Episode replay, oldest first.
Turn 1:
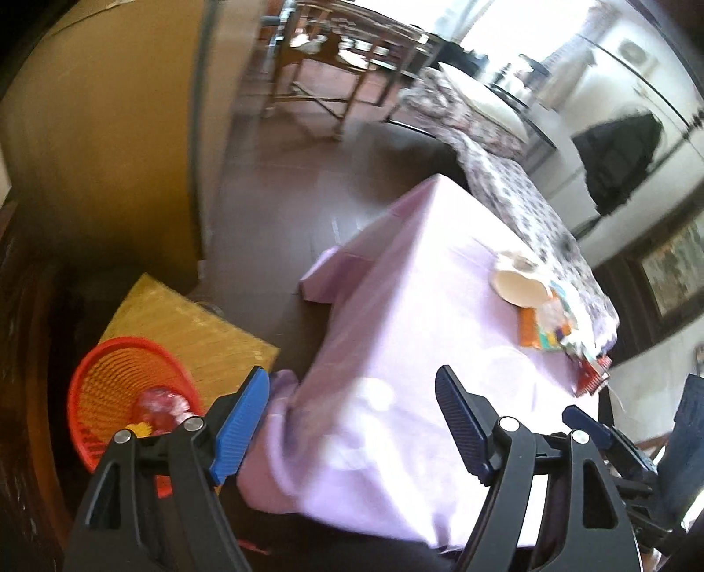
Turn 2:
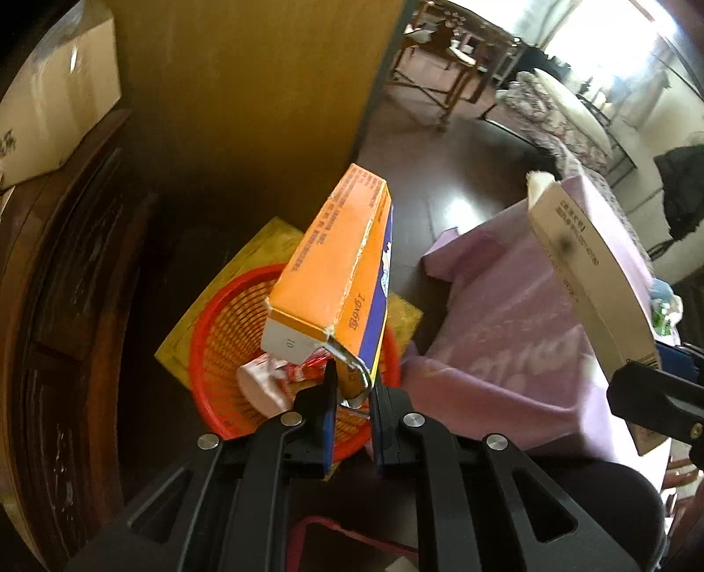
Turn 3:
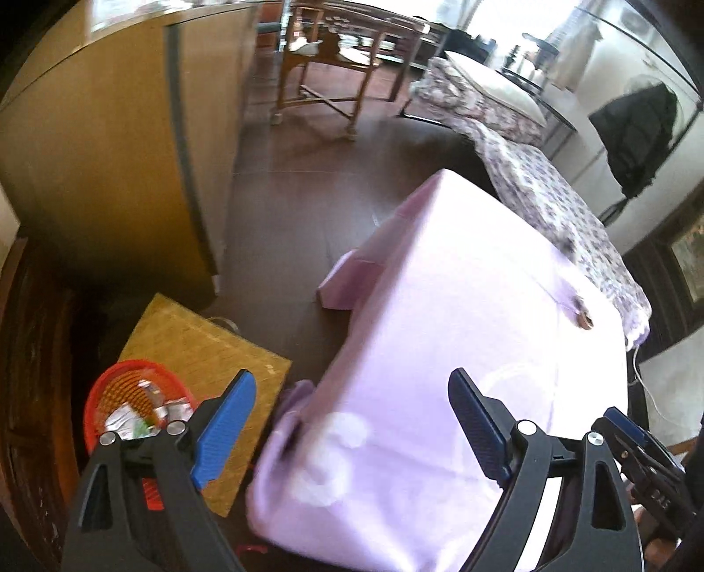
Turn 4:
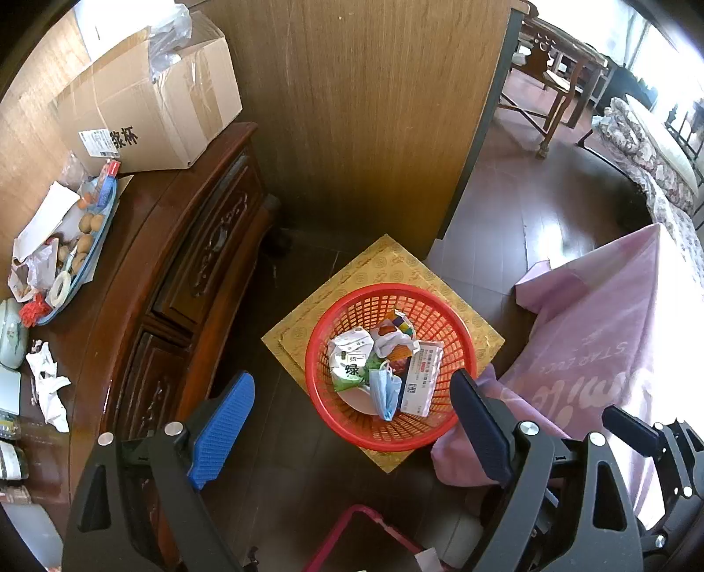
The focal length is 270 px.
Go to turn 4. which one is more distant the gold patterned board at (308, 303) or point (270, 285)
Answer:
The farther one is point (270, 285).
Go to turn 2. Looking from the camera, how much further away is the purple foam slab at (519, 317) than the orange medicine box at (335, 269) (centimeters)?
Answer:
That's about 21 centimetres.
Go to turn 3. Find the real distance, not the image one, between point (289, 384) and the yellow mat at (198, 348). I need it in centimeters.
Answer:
About 26 centimetres, straight-line.
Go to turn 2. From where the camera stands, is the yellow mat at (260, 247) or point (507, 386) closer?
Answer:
Point (507, 386), by the look of it.
